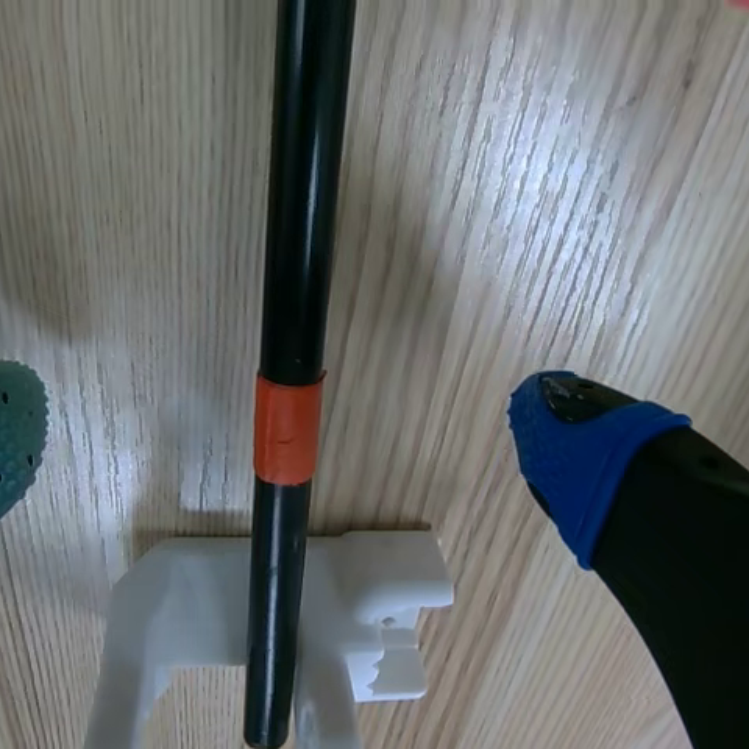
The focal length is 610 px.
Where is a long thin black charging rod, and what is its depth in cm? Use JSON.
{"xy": [312, 27], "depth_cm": 8.4}
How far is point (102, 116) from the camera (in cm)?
10.7
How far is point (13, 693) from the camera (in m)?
0.180
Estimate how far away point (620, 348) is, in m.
0.146
